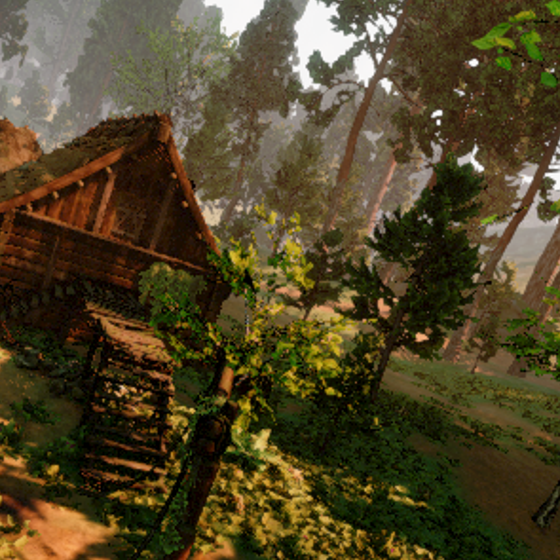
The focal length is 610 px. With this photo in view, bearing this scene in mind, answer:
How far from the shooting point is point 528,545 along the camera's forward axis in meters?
16.0

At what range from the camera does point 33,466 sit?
426 inches

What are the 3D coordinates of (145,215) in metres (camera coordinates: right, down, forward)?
(-4.78, -2.18, 21.14)

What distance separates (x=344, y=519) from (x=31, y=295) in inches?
471

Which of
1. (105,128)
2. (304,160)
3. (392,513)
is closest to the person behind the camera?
(392,513)

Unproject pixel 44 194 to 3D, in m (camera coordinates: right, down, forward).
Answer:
(-7.58, -2.69, 19.03)

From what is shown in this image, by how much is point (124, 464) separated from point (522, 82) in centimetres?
3471

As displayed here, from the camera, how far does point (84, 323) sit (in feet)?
67.7

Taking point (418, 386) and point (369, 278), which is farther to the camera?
point (418, 386)

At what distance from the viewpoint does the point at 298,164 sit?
5598cm

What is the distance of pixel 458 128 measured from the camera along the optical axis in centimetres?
4427

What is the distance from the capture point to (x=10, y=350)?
634 inches

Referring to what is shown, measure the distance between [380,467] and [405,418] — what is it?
14.8ft

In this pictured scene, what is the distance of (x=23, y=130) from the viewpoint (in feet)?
110

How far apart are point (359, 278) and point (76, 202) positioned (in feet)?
32.6

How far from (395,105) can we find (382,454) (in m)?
64.4

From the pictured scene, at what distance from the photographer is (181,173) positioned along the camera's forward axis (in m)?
20.8

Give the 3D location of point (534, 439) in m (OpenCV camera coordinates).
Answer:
(10.49, 6.84, 26.56)

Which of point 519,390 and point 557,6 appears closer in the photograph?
point 557,6

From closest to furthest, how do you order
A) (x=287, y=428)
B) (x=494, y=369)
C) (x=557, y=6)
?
(x=557, y=6) < (x=287, y=428) < (x=494, y=369)

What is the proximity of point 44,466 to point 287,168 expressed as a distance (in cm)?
4743

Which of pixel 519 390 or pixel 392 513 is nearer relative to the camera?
pixel 392 513
